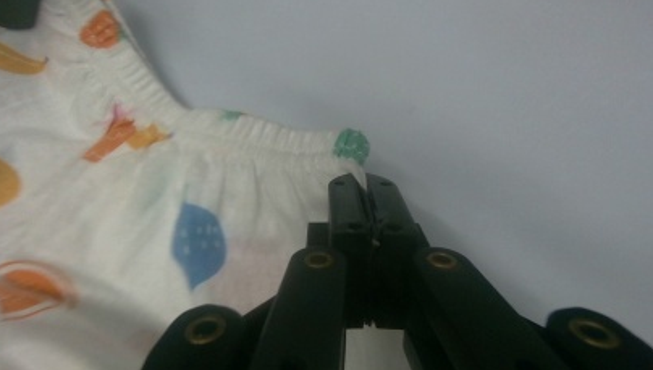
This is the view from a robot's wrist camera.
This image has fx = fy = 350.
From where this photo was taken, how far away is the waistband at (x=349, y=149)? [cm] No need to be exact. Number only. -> 13
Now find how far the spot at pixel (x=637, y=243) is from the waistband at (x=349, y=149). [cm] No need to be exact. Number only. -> 12
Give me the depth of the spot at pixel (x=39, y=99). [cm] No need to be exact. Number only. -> 16
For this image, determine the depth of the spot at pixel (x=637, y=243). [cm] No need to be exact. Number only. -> 13
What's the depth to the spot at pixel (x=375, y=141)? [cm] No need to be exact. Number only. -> 16
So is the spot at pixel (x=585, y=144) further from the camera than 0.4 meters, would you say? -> no
